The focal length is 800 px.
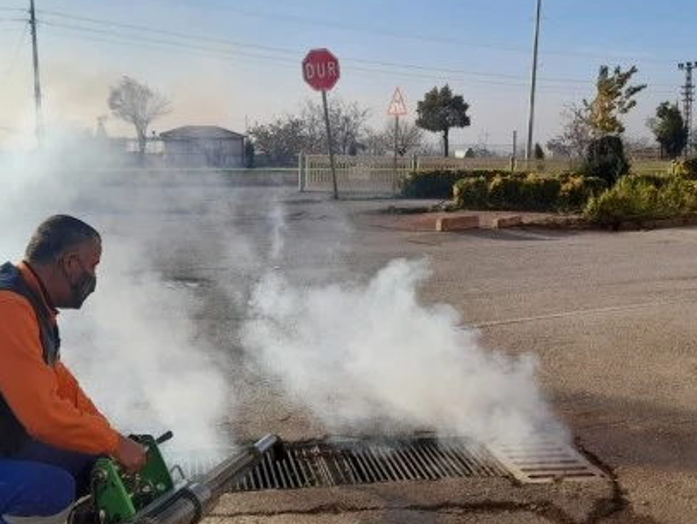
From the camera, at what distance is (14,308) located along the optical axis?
2.77 metres

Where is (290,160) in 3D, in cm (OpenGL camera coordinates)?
(-244, 429, -3397)

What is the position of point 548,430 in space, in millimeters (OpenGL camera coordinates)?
(1236, -1041, -4914)

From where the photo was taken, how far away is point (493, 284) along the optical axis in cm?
985

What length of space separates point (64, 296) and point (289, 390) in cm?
274

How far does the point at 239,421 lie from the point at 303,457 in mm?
671

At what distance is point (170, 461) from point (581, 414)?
2.65 meters

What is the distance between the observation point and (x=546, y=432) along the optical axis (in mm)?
4886

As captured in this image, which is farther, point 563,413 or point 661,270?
point 661,270

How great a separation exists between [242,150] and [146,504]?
24985mm

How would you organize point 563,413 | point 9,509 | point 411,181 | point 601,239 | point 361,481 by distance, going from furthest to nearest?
point 411,181 → point 601,239 → point 563,413 → point 361,481 → point 9,509

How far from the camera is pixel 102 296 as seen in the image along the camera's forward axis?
8319 mm

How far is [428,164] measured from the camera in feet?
119

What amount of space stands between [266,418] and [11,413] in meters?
2.28

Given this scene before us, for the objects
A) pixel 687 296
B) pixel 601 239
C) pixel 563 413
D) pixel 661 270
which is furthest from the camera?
pixel 601 239

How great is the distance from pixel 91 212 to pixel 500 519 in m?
10.5

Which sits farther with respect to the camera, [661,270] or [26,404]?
[661,270]

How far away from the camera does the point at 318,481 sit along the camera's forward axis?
4112mm

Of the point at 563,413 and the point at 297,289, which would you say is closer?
the point at 563,413

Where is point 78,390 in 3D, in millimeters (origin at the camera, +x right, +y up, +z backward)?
(-1159, -553, -3404)

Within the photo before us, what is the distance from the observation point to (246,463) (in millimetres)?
3709

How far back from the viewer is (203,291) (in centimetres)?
917

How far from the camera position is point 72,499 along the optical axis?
2816mm
